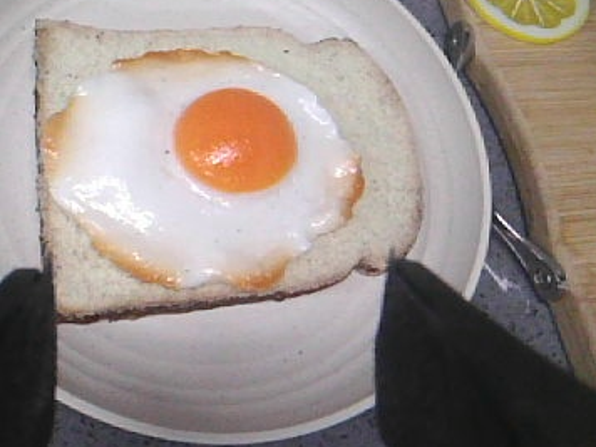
Question: Distance of the spot at pixel (521, 7) from the lens, in mm?
Answer: 351 mm.

Question: Distance of the spot at pixel (511, 297) from the lens, in mm?
Answer: 311 mm.

Question: Distance of the spot at pixel (565, 17) from the lens, in mm?
Answer: 356 mm.

Question: Distance of the spot at pixel (322, 446) from the lens, in mm?
Answer: 272 mm.

Question: Distance of the spot at pixel (208, 61) from the lens, in mm?
Answer: 288 mm.

Question: Distance of the spot at pixel (491, 380) from the lens, in mm?
Answer: 88 mm.

Question: Does the gap between the lens and the spot at pixel (424, 205) exceed 200 mm? Write 1 for yes and 0 for no.
Answer: 1

